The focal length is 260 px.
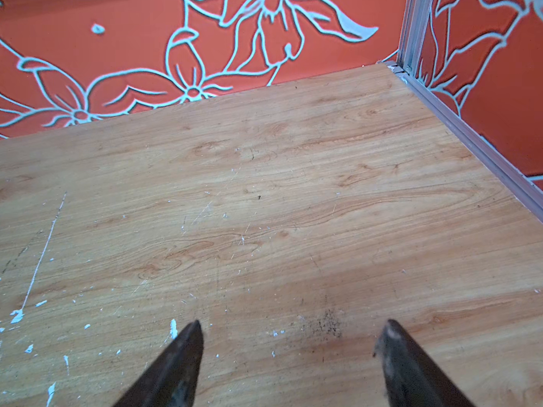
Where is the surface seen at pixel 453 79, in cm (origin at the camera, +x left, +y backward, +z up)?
(-32.7, -42.4, 20.8)

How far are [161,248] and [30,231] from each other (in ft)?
0.643

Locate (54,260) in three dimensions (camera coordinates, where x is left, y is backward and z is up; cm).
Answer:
(25.1, -32.8, -6.1)

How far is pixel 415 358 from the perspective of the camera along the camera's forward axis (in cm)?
7.2

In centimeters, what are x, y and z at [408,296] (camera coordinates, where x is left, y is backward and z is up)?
(-12.4, -22.8, -7.8)

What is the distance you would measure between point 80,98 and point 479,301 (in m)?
0.699

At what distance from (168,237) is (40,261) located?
6.00 inches

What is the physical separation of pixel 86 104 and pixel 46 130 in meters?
0.086

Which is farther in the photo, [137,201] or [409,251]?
[137,201]

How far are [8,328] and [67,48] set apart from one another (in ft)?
1.408

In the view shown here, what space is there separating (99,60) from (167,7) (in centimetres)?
16.1

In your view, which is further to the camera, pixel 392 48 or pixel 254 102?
pixel 392 48

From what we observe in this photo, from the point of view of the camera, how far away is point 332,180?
1.077ft

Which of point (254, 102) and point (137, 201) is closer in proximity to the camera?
point (137, 201)

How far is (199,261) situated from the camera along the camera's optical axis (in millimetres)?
291

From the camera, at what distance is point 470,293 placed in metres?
0.219

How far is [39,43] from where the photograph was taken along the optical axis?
0.463 metres

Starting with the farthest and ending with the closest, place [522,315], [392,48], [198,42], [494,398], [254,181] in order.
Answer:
[392,48], [198,42], [254,181], [522,315], [494,398]

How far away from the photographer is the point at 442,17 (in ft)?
1.366

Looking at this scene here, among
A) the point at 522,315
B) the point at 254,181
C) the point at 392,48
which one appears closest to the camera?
the point at 522,315

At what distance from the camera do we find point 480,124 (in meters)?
0.388

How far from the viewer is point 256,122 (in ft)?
1.434

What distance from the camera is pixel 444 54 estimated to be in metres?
0.432
